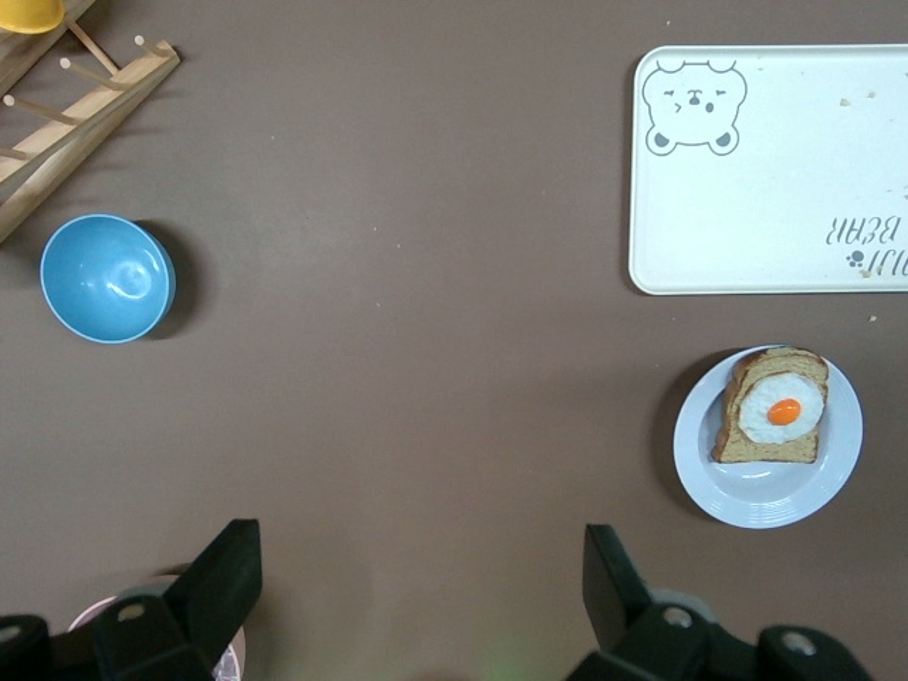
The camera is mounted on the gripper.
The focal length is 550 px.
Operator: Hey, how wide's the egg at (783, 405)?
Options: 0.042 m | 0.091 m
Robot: 0.091 m
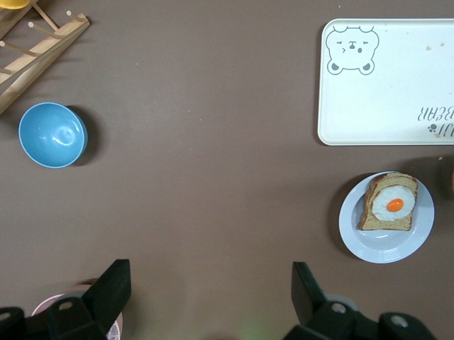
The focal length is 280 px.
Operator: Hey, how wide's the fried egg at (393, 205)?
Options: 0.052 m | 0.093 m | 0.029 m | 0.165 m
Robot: 0.093 m
